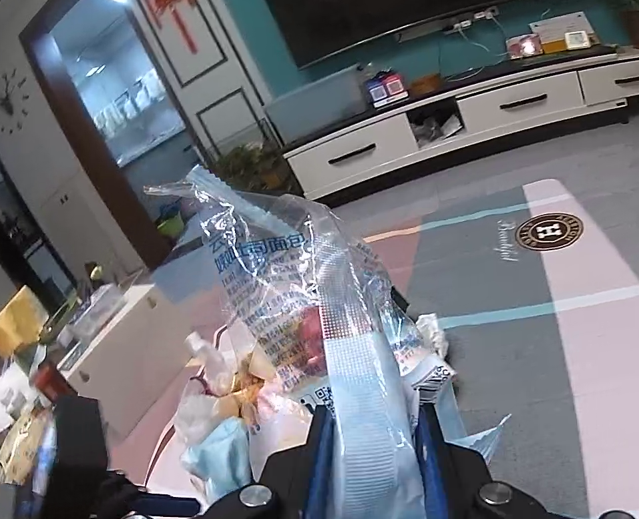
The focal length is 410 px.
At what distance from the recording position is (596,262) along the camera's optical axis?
34.5 cm

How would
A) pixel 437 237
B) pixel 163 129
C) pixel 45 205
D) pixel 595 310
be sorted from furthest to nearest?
1. pixel 163 129
2. pixel 45 205
3. pixel 437 237
4. pixel 595 310

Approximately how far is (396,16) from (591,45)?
990 millimetres

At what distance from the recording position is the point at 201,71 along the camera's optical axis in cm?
210.4

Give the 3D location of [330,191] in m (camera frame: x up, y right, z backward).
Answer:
(0.336, 0.051, -2.024)

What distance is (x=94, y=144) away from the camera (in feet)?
8.54

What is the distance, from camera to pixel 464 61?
1.83 m

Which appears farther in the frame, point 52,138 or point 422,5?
point 52,138

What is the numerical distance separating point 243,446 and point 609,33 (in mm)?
2408

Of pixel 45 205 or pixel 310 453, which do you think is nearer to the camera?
pixel 310 453

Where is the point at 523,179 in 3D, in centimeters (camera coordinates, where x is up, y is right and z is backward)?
(33.8, 79.0, -147.0)

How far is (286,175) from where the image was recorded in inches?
82.95

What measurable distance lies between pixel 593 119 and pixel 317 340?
2079 millimetres

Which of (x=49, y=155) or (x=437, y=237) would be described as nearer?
(x=437, y=237)

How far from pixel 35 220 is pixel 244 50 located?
2236mm

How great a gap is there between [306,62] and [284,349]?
2.11 meters

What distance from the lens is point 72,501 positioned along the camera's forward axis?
135 mm

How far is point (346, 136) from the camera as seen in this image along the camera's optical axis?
6.117ft

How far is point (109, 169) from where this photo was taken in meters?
2.72

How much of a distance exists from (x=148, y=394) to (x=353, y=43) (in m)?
1.89

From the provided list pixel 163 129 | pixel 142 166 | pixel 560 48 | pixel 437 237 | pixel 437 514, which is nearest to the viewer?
pixel 437 514

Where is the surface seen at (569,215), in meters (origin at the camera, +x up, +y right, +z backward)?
(0.063, 0.299, -0.432)

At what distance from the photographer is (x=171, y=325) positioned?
553mm
